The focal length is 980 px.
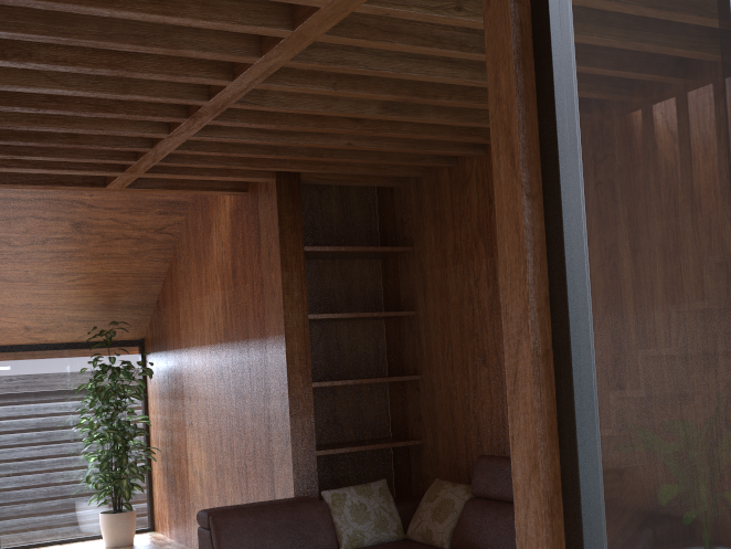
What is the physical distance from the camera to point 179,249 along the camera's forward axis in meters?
7.09

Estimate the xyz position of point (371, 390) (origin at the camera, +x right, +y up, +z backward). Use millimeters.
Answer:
(38, -718, -6031)

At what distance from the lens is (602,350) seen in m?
1.95

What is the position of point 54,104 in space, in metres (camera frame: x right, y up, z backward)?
(-1.19, 0.65, -3.87)

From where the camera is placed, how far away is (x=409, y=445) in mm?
5853

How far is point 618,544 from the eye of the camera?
6.24ft

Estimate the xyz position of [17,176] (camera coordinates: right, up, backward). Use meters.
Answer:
(-1.82, 0.51, -5.26)

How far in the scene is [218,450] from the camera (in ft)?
21.0

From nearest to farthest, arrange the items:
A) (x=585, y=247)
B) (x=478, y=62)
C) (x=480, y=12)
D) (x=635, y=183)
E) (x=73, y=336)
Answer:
(x=635, y=183), (x=585, y=247), (x=480, y=12), (x=478, y=62), (x=73, y=336)

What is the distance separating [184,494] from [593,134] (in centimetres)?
575

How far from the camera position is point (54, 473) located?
25.0 ft

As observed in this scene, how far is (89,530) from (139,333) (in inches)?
63.0

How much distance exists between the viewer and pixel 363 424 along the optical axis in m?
5.98

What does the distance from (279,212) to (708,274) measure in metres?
3.90

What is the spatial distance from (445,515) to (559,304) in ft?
9.84

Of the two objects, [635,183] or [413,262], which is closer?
[635,183]

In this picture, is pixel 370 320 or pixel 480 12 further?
pixel 370 320

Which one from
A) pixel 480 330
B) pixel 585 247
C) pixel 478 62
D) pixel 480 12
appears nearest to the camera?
pixel 585 247

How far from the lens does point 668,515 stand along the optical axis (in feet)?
5.84

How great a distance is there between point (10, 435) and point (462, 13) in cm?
573

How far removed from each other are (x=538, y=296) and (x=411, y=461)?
3.94 metres

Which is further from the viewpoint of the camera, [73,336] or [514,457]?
[73,336]

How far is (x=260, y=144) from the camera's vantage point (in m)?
4.85
